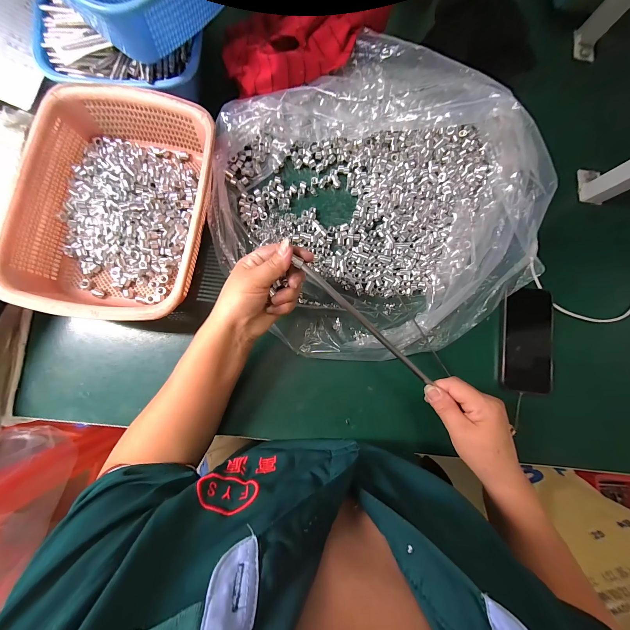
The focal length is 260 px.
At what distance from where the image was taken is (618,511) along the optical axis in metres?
0.77

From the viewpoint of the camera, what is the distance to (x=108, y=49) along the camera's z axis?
1.125ft

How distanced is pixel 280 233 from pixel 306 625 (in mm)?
389

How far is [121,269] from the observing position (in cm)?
36.1

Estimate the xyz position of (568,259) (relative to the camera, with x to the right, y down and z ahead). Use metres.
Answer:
(0.470, -0.103, 0.491)

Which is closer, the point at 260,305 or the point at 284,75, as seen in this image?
the point at 260,305

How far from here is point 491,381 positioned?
0.41 meters

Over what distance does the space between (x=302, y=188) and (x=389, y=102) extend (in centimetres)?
19.1

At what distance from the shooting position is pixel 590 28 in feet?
1.49

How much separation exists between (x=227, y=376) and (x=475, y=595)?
0.26m

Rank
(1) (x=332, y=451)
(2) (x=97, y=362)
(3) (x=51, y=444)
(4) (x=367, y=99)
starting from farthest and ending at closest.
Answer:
1. (3) (x=51, y=444)
2. (4) (x=367, y=99)
3. (2) (x=97, y=362)
4. (1) (x=332, y=451)

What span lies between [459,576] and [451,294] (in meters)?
0.32

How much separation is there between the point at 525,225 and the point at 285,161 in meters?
0.36

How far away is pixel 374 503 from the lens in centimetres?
19.7

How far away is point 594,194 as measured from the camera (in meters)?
0.43

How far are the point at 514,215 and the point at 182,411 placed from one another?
49.6 centimetres

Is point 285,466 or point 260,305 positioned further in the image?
point 260,305

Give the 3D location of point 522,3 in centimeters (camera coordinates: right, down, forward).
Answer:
(40.4, -60.6, 51.4)

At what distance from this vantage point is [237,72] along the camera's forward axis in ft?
1.21

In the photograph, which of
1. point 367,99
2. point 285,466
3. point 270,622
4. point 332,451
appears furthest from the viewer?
point 367,99

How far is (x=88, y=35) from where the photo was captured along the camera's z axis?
33.9 cm

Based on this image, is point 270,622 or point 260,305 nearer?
point 270,622

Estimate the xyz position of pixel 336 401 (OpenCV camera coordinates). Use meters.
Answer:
(0.030, 0.124, 0.377)
